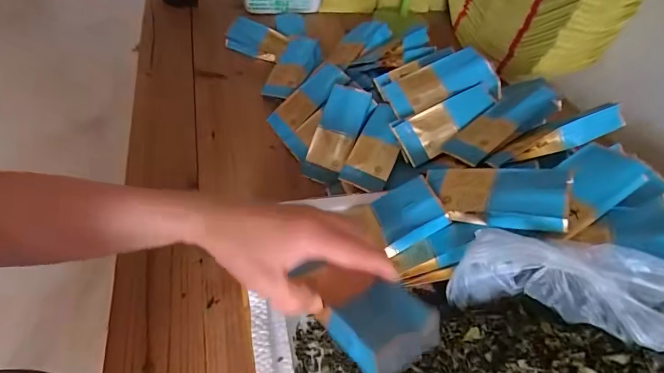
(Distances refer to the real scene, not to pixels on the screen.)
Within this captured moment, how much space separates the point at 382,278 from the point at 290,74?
42.6 centimetres

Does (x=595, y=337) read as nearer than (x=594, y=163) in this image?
Yes

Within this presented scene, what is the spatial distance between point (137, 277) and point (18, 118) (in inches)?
76.19

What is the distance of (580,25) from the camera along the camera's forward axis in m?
0.56

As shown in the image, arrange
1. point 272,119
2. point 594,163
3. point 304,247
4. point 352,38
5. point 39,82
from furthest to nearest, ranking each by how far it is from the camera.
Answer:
point 39,82 → point 352,38 → point 272,119 → point 594,163 → point 304,247

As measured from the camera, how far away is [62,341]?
2.170 ft

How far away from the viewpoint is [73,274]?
0.67 m

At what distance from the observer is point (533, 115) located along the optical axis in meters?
0.41

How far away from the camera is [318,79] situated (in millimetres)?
539

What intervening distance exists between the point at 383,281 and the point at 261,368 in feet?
0.39

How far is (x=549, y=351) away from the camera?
10.85 inches

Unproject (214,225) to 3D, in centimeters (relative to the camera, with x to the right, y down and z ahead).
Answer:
(-8.0, 2.6, 26.1)

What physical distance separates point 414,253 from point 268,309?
0.15 meters

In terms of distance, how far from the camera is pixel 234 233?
0.840 ft

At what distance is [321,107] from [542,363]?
1.256 feet

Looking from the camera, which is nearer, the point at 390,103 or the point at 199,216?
the point at 199,216

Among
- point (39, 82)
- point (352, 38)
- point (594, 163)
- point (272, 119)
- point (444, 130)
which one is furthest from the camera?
point (39, 82)

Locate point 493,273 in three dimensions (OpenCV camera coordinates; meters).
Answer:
(0.136, 0.073, 0.322)

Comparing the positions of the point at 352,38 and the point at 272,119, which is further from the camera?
the point at 352,38

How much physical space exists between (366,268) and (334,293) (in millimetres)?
31

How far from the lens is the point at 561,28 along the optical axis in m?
0.56

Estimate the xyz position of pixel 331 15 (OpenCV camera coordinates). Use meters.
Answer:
(-0.002, -0.362, 0.814)

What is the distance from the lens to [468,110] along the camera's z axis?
1.496 feet
